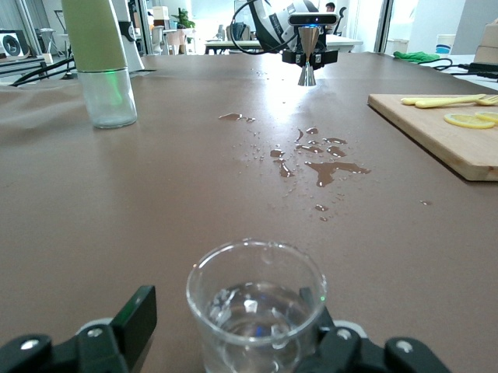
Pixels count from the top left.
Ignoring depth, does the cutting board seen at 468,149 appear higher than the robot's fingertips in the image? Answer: yes
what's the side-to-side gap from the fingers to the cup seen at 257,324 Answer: 0.014 metres to the right
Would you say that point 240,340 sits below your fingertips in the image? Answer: yes
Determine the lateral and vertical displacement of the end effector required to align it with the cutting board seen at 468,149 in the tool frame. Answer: 0.244 metres to the right and 0.082 metres up
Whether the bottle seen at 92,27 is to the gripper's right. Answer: no
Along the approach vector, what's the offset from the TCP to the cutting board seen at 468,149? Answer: 0.163 metres
